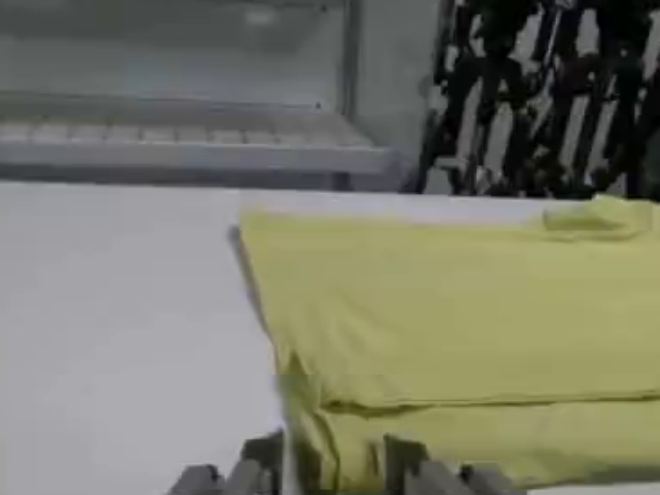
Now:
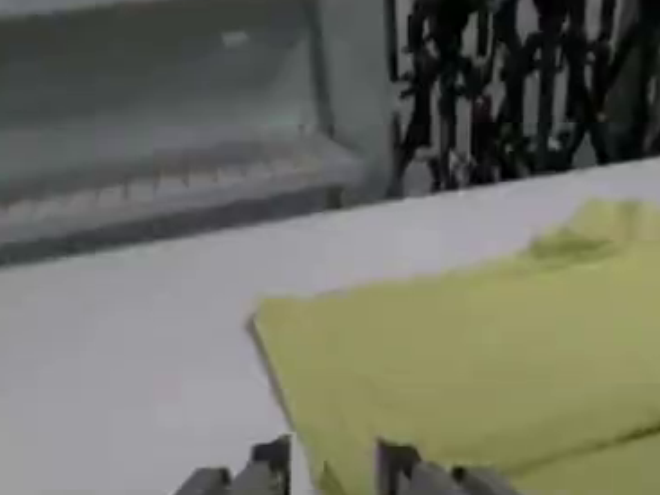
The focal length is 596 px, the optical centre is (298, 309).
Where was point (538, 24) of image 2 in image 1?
[597, 45]
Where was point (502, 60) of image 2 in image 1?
[554, 74]
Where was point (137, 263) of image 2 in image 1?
[82, 203]
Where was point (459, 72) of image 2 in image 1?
[503, 80]
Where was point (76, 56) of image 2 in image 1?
out of view
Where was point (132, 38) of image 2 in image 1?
out of view
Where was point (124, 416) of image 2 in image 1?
out of view
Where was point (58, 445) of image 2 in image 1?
out of view
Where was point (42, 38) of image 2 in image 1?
out of view
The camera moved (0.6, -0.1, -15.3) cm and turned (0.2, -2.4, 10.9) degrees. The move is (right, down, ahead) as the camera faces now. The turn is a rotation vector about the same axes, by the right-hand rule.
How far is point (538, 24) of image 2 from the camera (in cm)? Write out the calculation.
Same point in image 1: (597, 45)
Lens distortion: small
With the camera's turn undone = (597, 45) rotated by (-0.2, 2.4, -10.9) degrees = (571, -13)
Parallax in y = -13 − 24 = -37 px
Pixels from centre = -13 − 309 = -322 px
Depth = (focal length × move down − pixels from centre × move ahead) / parallax = (596 × (-0.1) − (-322) × (-15.3)) / (-37) = (-59.6 − 4926.6) / (-37) = -4986.2 / (-37) = 134.8 cm
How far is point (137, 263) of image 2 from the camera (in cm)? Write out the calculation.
Same point in image 1: (82, 203)
Lens distortion: small
With the camera's turn undone = (82, 203) rotated by (-0.2, 2.4, -10.9) degrees = (94, 246)
Parallax in x = 94 − 137 = -43 px
Pixels from centre = 94 − 298 = -204 px
Depth = (focal length × move right − pixels from centre × move ahead) / parallax = (596 × 0.6 − (-204) × (-15.3)) / (-43) = (357.6 − 3121.2) / (-43) = -2763.6 / (-43) = 64.3 cm
